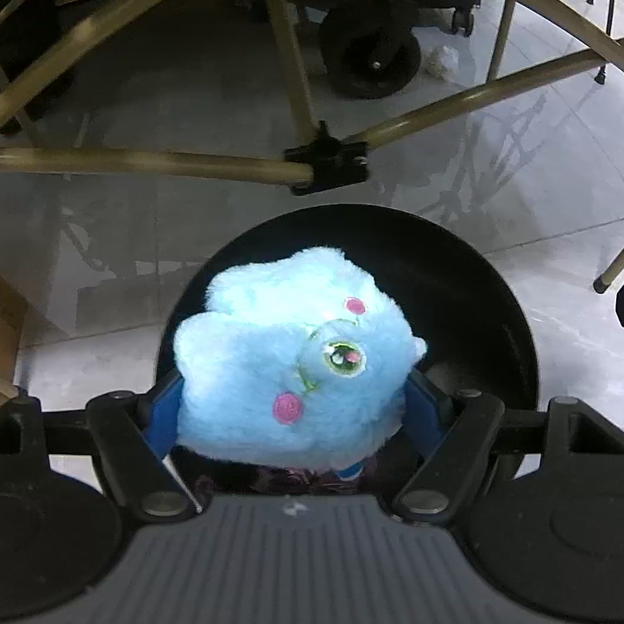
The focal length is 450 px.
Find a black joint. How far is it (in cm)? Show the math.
Position in the image: (327, 159)
Edge pixels: (293, 162), (367, 146)
Span in pixels = sqrt((367 - 293)^2 + (162 - 146)^2) = 76 px
Actual span ≈ 4.3 cm
Distance from the camera = focal length * actual span / span in pixels = 450 * 4.3 / 76 = 25.5 cm
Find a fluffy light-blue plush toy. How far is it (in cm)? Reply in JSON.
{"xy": [293, 372], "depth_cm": 12.6}
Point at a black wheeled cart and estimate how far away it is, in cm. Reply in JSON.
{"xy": [372, 43], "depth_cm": 66.3}
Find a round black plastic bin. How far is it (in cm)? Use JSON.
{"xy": [490, 294], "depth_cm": 26.1}
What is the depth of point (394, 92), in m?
0.733
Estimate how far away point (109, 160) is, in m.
0.211
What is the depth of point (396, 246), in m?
0.298
